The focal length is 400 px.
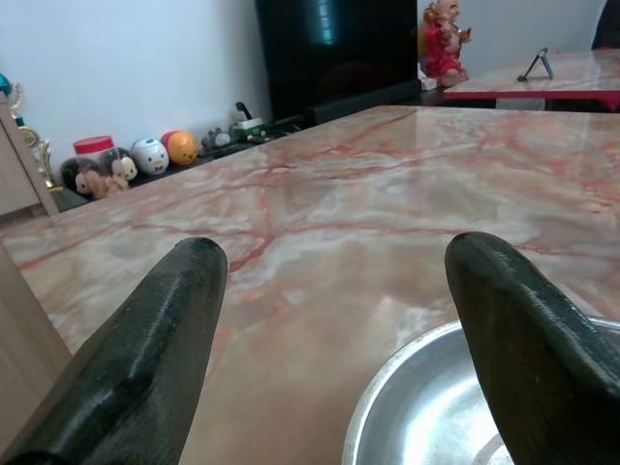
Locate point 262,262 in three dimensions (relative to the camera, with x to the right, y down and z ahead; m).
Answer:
(-0.049, 0.029, 0.373)

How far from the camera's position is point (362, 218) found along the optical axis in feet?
1.41

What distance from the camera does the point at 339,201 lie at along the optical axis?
0.48 meters

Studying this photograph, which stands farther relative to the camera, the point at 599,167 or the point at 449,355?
the point at 599,167

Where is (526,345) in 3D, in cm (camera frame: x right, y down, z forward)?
(3.7, 2.0, 6.7)

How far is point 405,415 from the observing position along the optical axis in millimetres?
188

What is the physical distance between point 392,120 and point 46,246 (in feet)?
2.19

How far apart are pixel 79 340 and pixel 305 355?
7.14 inches

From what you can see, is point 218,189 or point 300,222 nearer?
point 300,222

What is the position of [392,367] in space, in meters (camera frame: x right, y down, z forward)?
(0.040, 0.069, 0.198)

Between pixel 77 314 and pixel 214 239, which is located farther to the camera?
pixel 214 239

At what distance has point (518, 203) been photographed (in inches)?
16.41

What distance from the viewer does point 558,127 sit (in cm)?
65.9

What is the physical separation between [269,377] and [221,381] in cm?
3.1

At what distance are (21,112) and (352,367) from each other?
118.4 centimetres

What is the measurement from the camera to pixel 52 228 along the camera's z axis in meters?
0.52

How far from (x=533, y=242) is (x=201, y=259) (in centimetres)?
33.8

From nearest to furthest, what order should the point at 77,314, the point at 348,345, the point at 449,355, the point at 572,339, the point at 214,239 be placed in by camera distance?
the point at 572,339 < the point at 449,355 < the point at 348,345 < the point at 77,314 < the point at 214,239

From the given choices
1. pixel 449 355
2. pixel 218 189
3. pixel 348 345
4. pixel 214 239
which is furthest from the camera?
pixel 218 189

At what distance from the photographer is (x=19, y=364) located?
0.69 metres

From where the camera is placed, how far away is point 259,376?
248 millimetres

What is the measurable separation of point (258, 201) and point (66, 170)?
82.9 centimetres

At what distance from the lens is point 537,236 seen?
1.157 ft
